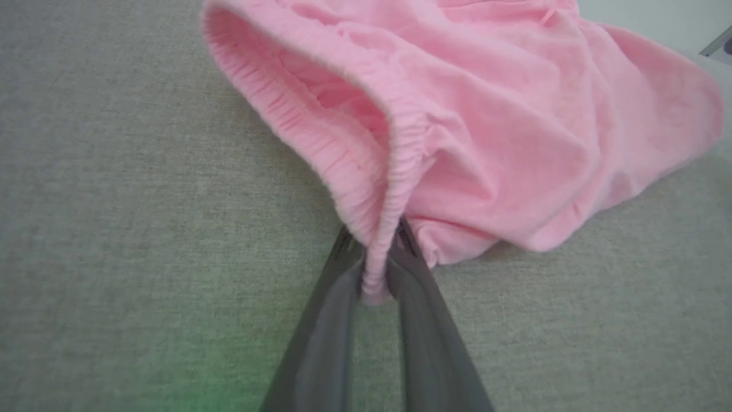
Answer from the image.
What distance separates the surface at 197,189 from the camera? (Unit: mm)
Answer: 103mm
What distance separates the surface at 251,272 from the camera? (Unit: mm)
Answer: 93mm
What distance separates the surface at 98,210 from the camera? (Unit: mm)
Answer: 93mm
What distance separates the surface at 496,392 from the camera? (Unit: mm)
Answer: 90mm
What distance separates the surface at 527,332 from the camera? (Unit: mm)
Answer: 101mm
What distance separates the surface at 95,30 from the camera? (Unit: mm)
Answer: 133mm
